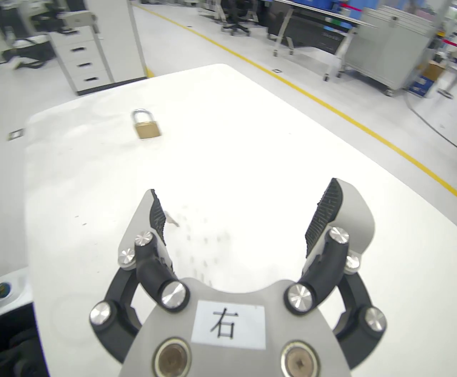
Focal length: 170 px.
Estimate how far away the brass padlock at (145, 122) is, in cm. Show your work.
Actual size ≈ 4.2 cm
Opposite edges: (134, 126), (154, 120)
Apparent size = √((154 - 134)² + (126 - 120)²) = 21 px
Depth = focal length · actual size / apparent size = 170 · 4.2 / 21 = 34.0 cm
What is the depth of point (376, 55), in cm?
214.4
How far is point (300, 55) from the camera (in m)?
2.834
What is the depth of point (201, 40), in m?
3.078
